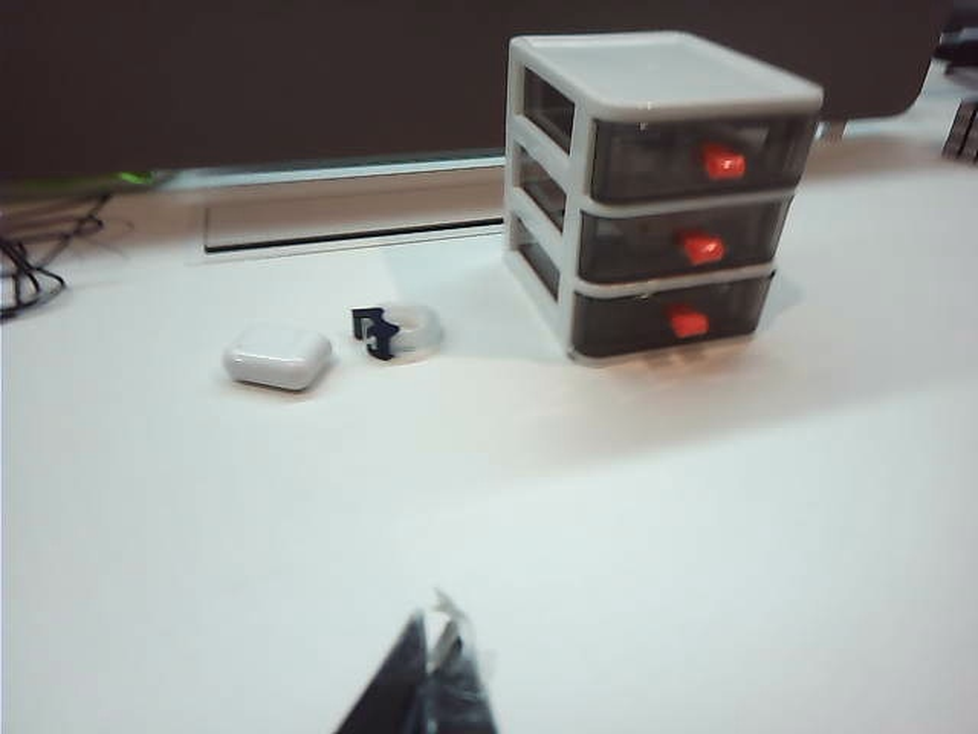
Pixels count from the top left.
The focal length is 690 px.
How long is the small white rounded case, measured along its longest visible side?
In real life, the small white rounded case is about 2 inches long.
